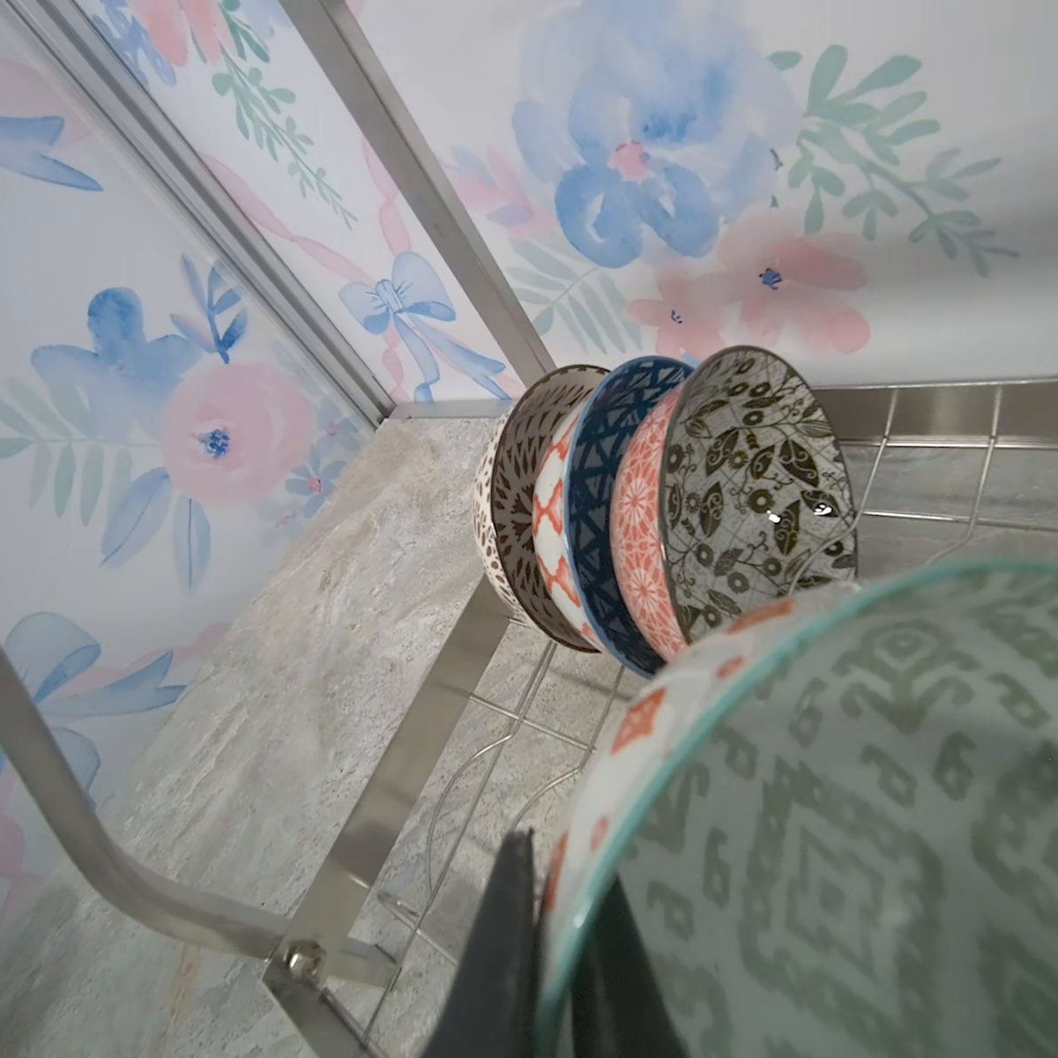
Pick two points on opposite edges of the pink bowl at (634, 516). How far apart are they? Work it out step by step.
Real size ≈ 6.9 cm
Edges: (645, 419), (650, 642)
Size in the image = √((650 − 645)² + (642 − 419)²) = 223 px
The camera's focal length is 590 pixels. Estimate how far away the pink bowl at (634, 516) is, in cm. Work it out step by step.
Depth = focal length × real size ÷ size in the image = 590 × 6.9 ÷ 223 = 18.3 cm
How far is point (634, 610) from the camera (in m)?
0.196
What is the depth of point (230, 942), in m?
0.207
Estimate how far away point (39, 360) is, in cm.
45.7
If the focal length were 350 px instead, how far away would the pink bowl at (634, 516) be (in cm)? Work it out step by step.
Depth = focal length × real size ÷ size in the image = 350 × 6.9 ÷ 223 = 10.8 cm
